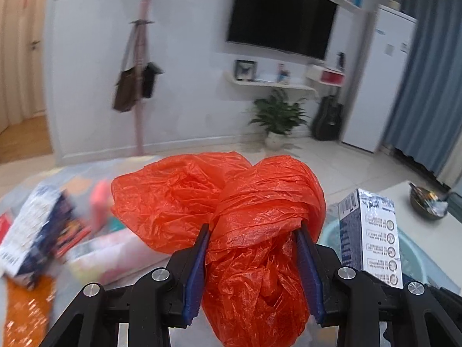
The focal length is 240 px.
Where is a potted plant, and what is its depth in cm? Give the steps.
Position in the image: (275, 115)
Edge pixels: (260, 98), (291, 130)
Apparent span = sqrt((291 - 260)^2 + (130 - 98)^2) = 45 px
Physical span ≈ 38.9 cm
Distance from the camera = focal length * physical span / apparent span = 240 * 38.9 / 45 = 207.5 cm
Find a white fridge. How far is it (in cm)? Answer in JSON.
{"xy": [367, 117], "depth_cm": 241.9}
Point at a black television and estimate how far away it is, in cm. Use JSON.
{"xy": [277, 14], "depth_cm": 161.8}
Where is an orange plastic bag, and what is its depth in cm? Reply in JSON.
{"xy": [165, 201], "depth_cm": 13.9}
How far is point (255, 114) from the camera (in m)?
2.122
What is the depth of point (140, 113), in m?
1.381
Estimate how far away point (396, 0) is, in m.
2.087
